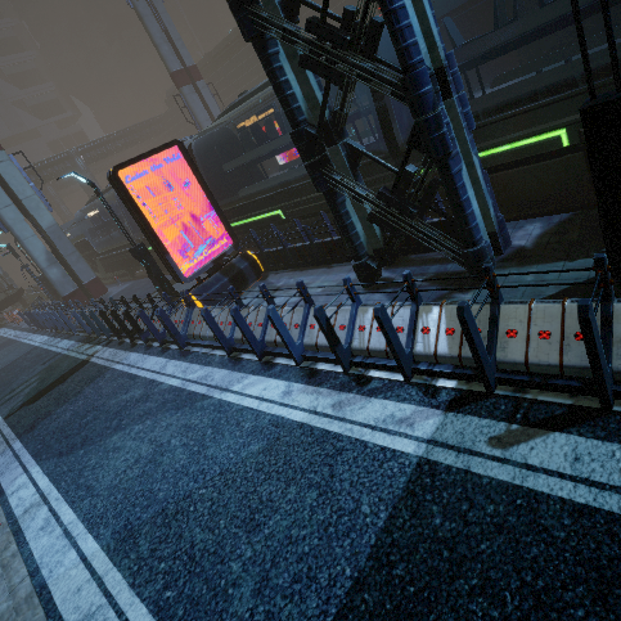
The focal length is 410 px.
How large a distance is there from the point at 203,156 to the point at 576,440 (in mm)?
14450

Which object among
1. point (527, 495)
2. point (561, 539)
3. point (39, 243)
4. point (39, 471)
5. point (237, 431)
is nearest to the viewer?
point (561, 539)

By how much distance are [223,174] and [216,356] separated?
852 cm

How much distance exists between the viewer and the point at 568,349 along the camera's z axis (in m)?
4.58

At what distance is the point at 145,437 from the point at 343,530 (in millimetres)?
5074

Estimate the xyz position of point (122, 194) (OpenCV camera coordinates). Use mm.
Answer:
(-5010, -3123, 10890)

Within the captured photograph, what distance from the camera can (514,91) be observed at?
750 cm

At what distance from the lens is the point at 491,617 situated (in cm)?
334

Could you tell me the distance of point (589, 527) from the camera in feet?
11.5

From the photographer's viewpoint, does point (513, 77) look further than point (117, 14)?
No

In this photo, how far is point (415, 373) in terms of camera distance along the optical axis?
237 inches

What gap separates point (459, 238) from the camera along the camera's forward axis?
8.65m

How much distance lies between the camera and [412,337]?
601 centimetres

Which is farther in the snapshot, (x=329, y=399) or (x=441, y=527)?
(x=329, y=399)

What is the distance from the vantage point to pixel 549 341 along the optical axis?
4.74 meters

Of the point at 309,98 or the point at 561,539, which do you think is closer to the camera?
the point at 561,539

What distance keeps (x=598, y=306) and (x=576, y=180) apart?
197 inches

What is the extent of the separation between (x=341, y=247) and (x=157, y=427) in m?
6.15

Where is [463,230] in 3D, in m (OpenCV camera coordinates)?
(2.62, -1.38, 6.91)

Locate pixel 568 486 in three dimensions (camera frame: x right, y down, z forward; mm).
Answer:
(2367, 1596, 3844)

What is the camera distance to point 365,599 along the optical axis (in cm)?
389

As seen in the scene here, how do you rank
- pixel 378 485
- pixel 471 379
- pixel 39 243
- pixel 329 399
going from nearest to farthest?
pixel 378 485 → pixel 471 379 → pixel 329 399 → pixel 39 243

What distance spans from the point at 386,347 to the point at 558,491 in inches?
116
